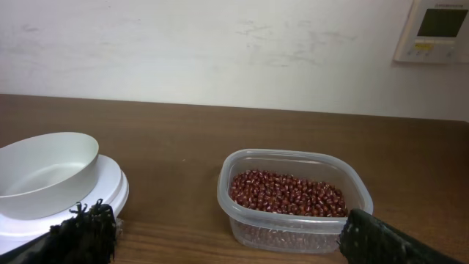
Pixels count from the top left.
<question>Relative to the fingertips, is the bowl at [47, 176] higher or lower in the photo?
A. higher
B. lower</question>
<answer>A. higher</answer>
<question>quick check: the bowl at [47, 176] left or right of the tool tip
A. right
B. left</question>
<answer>B. left</answer>
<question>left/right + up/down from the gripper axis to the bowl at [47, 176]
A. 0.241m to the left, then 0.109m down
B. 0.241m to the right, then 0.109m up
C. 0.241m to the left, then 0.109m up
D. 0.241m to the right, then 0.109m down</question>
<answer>A. 0.241m to the left, then 0.109m down</answer>
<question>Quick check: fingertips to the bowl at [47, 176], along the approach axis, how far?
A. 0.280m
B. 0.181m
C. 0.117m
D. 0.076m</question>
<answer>B. 0.181m</answer>
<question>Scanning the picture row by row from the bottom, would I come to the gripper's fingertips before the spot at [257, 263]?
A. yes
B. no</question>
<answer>B. no</answer>
